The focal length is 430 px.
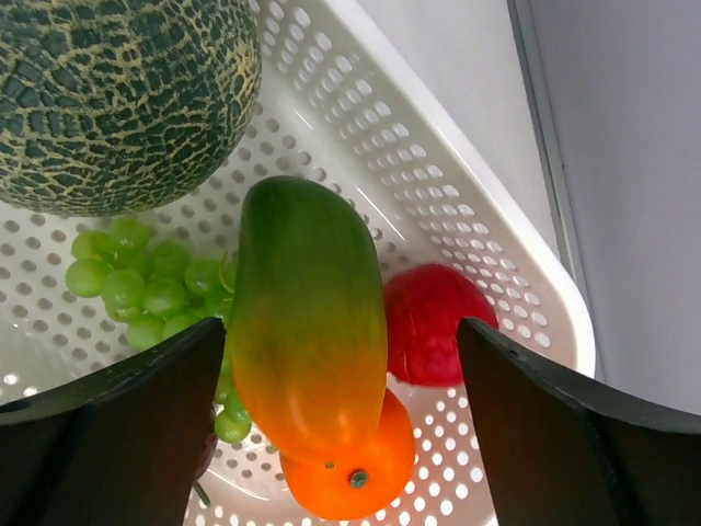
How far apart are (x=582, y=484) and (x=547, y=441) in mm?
13

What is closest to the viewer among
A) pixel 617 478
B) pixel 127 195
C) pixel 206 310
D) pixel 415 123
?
pixel 617 478

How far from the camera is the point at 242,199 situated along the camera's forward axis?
23.1 centimetres

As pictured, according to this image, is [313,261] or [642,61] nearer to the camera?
[313,261]

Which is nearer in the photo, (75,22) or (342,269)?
(75,22)

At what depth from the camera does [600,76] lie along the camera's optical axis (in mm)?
249

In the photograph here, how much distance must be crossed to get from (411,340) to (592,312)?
17.7 centimetres

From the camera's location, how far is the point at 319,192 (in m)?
0.170

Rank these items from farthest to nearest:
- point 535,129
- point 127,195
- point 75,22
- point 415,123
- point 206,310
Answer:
point 535,129
point 206,310
point 415,123
point 127,195
point 75,22

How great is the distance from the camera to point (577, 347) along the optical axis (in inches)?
7.83

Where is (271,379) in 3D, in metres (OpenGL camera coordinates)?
(-0.027, -0.038, -0.144)

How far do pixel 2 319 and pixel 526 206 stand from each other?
12.00 inches

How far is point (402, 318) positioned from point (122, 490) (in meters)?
0.151

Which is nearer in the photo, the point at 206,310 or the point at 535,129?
the point at 206,310

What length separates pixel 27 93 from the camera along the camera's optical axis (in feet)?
0.346

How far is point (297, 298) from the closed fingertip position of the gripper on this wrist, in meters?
0.017

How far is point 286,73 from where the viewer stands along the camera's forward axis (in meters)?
0.213

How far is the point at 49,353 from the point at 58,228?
0.067m

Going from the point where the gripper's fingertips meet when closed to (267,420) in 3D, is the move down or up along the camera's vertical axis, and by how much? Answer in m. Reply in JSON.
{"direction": "down", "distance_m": 0.032}

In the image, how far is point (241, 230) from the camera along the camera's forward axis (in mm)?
172

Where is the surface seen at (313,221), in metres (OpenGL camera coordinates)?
(-0.014, 0.017, -0.160)

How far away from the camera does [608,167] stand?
0.878 ft

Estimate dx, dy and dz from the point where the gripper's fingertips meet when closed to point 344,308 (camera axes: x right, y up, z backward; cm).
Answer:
(0.2, 0.6, -0.1)

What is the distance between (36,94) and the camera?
0.106 m

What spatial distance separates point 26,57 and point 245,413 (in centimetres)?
16.1

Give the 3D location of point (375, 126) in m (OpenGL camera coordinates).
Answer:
(0.011, 0.063, -0.194)

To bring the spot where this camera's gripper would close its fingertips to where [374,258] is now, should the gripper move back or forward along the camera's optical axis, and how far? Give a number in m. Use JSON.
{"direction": "forward", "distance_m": 0.026}
